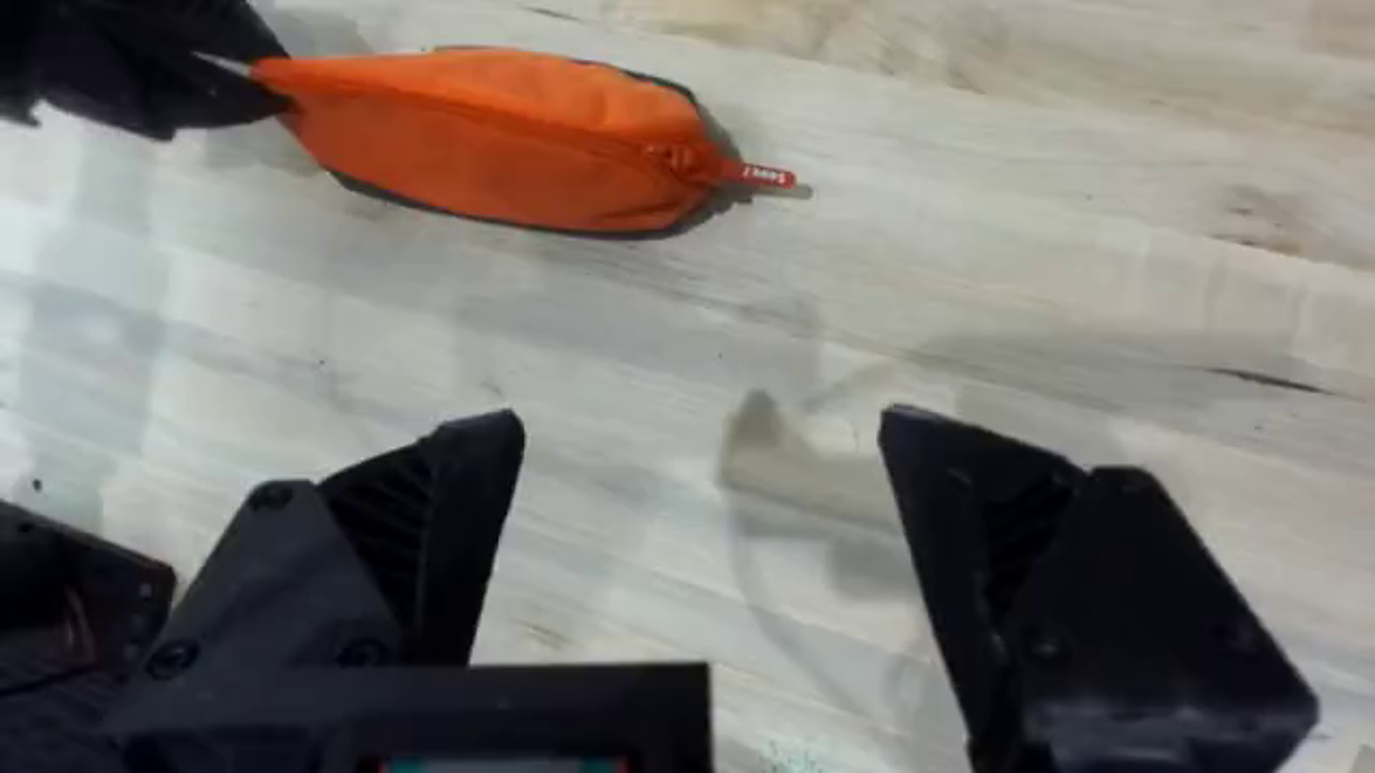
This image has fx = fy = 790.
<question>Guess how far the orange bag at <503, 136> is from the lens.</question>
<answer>Approximately 13.8 in.</answer>
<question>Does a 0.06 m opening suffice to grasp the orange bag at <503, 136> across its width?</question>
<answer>nope</answer>
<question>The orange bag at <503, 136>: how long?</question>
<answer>9.7 in, roughly.</answer>
